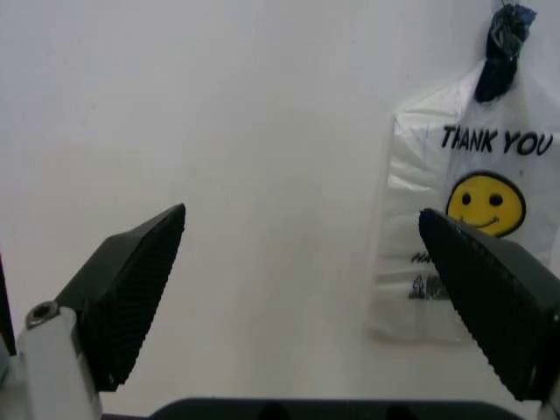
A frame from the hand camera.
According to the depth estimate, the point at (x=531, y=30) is 41.0 cm from the camera.
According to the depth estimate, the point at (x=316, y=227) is 46.8 cm from the camera.
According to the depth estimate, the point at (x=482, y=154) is 43.9 cm from the camera.
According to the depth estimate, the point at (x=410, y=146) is 42.1 cm from the camera.
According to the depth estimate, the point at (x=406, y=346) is 50.8 cm from the camera.
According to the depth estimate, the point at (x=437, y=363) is 51.6 cm from the camera.
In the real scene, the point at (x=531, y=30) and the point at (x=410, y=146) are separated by 21.3 cm, point to point.
